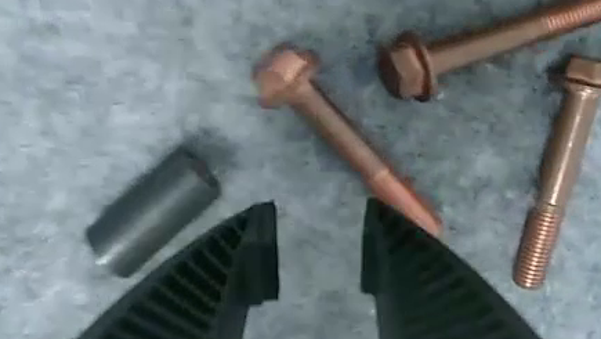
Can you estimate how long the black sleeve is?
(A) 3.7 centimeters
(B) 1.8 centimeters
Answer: A
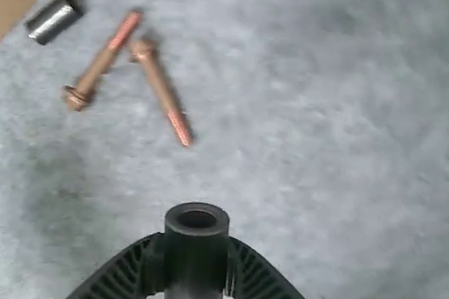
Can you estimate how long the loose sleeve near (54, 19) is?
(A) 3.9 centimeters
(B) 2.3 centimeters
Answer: A
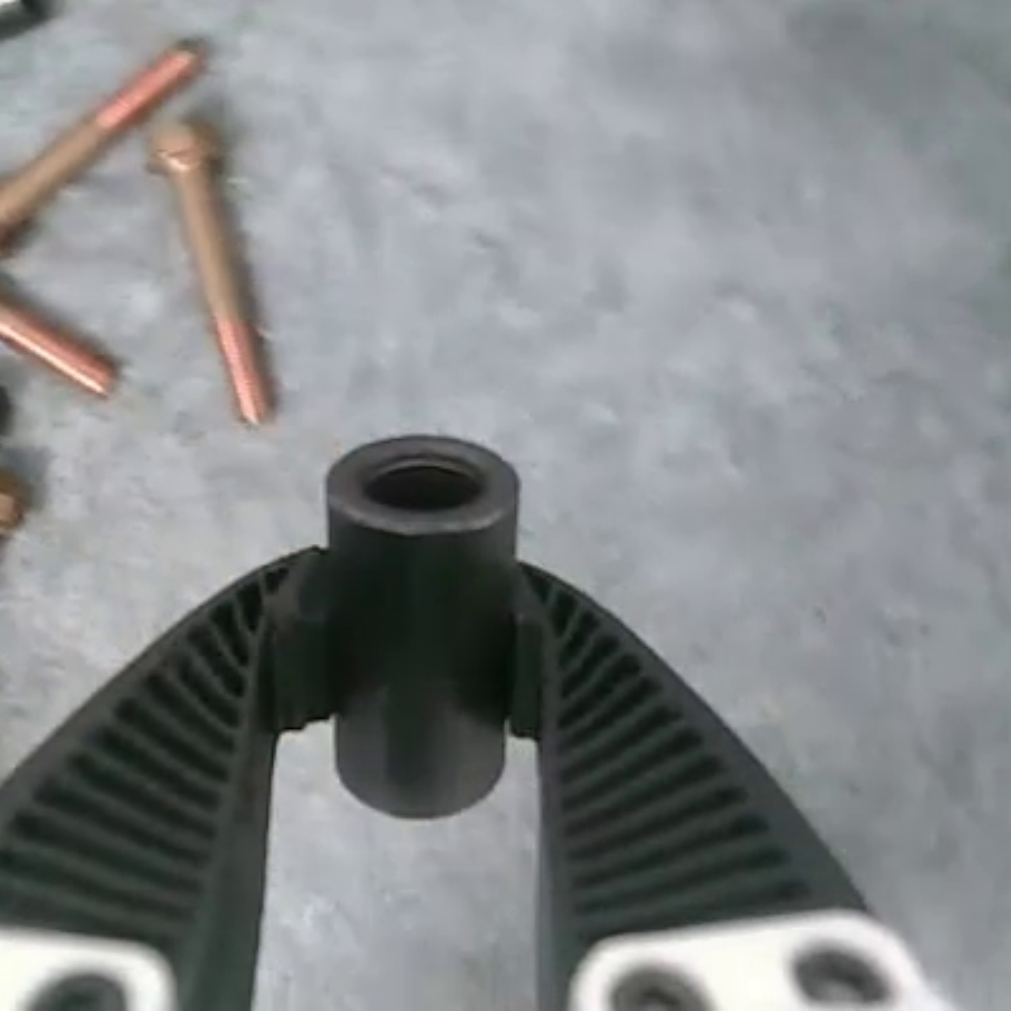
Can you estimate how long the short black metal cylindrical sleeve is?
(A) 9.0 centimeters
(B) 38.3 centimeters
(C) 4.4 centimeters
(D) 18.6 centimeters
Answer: C
